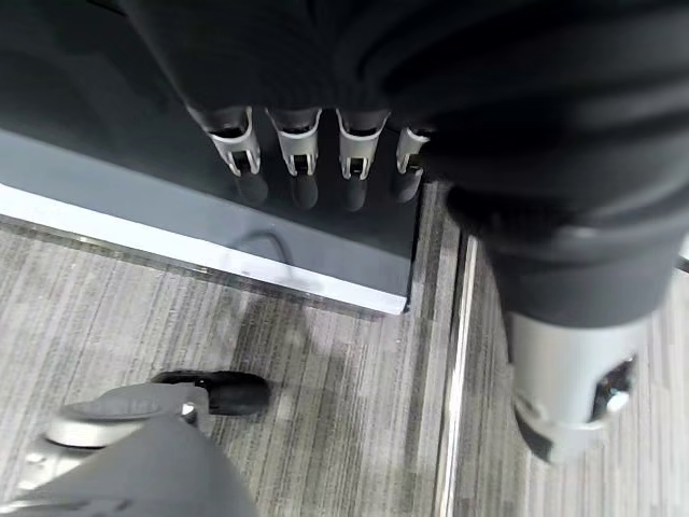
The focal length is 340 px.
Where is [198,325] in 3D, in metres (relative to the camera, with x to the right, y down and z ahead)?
(-0.244, 0.076, 0.538)

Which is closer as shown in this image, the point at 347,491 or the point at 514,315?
the point at 514,315

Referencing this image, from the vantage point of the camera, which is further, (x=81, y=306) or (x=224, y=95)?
(x=81, y=306)

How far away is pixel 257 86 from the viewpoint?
79 millimetres

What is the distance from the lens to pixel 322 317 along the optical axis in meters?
0.615

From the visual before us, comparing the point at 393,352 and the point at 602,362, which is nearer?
the point at 602,362

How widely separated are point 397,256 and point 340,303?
162 mm

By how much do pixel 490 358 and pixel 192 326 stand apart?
0.596 meters

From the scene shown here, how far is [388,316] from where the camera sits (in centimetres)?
66.6

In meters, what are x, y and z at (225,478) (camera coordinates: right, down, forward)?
(-0.070, 0.111, 0.188)

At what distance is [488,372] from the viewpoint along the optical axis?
72.5 centimetres

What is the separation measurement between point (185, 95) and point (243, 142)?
48mm

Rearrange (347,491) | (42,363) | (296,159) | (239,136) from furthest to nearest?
(347,491), (42,363), (296,159), (239,136)

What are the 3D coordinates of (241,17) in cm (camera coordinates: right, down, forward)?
(-2.0, -4.7, 6.1)

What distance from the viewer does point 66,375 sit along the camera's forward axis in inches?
18.41

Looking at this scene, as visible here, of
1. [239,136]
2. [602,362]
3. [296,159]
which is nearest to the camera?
[602,362]

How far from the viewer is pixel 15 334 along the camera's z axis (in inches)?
17.94

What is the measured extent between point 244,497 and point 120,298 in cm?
43.7

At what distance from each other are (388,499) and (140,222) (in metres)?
0.595

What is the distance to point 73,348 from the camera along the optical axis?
18.73 inches

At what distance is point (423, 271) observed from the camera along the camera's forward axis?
717 mm

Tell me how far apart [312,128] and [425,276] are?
0.596 m

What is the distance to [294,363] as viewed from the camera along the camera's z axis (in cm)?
58.3
